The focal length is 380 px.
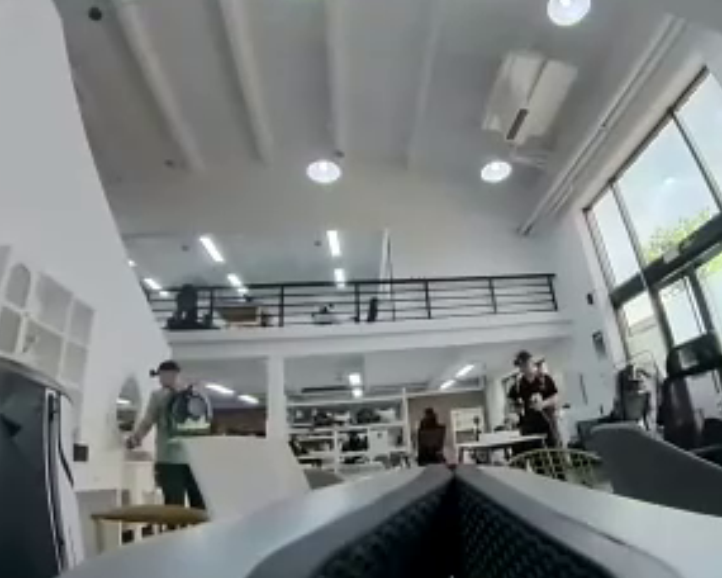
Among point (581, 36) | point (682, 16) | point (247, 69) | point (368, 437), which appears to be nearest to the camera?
point (682, 16)

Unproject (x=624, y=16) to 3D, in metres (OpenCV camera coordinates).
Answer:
(3.098, -3.432, 3.358)

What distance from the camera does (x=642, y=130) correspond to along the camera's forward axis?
377.4 cm

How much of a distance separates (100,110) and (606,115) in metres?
7.033

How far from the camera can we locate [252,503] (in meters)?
0.857

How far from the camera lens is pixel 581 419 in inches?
199.69

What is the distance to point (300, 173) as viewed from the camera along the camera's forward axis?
6.279 meters

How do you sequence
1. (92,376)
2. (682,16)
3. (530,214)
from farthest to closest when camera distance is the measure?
(530,214)
(92,376)
(682,16)

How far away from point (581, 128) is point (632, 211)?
1426mm

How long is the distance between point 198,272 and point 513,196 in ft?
18.536

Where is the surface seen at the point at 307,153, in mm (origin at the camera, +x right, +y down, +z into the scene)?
(-940, -2269, 6310)

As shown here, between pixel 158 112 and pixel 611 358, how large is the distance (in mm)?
7464

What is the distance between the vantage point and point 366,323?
576.5 cm

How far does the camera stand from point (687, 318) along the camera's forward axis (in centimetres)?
360.2

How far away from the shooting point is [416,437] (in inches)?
197.08

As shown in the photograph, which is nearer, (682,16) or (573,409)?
(682,16)

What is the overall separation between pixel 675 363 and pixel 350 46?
4885 mm

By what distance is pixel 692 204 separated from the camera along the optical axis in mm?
3377

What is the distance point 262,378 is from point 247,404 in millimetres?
512

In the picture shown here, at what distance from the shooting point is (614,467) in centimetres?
75.2

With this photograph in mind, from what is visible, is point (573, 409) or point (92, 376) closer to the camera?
point (92, 376)

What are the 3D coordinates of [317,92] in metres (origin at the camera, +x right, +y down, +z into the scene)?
(-0.691, -2.796, 5.178)

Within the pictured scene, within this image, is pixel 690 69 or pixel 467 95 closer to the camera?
pixel 690 69
